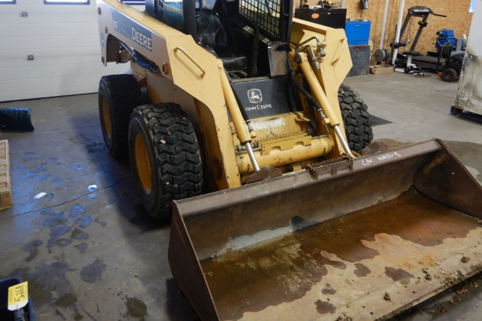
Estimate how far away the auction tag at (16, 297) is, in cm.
165.1
